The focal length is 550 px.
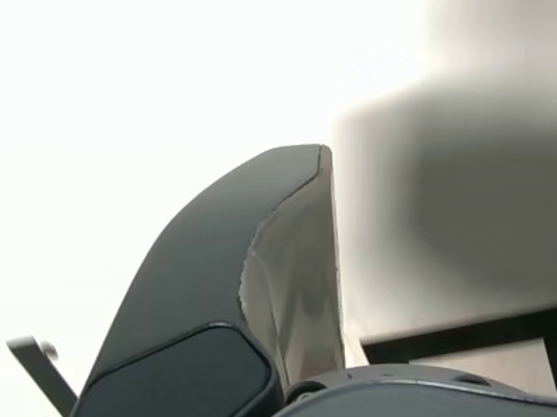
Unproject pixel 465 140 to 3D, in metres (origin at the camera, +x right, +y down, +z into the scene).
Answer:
(0.069, -0.025, 0.196)

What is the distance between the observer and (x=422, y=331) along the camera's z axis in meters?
0.241

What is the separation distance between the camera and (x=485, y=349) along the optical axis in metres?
0.238

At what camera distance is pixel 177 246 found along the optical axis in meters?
0.090

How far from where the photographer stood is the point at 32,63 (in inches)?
8.84

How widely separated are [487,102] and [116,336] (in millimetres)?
157

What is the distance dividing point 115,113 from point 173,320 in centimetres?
16.7

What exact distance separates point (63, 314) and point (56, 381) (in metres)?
0.053

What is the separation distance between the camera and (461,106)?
19.1cm

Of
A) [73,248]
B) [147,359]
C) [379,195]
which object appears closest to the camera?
[147,359]

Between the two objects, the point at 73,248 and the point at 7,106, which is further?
the point at 73,248

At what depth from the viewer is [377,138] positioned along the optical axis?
0.204 meters

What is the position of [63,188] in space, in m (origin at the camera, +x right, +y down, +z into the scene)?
(-0.095, -0.009, 0.251)

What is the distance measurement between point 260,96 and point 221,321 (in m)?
0.145

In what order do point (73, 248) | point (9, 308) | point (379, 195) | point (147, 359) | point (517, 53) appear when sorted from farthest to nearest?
point (9, 308) → point (73, 248) → point (379, 195) → point (517, 53) → point (147, 359)

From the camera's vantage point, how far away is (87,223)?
257 mm

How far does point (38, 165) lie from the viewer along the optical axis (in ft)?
0.814

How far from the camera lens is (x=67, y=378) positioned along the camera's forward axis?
313 mm

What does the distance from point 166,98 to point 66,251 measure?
100 mm

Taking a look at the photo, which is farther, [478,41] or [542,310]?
[542,310]

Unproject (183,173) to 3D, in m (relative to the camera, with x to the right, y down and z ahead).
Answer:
(-0.039, -0.015, 0.232)

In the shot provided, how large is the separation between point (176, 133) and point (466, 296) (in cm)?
13.9

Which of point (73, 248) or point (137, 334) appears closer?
point (137, 334)
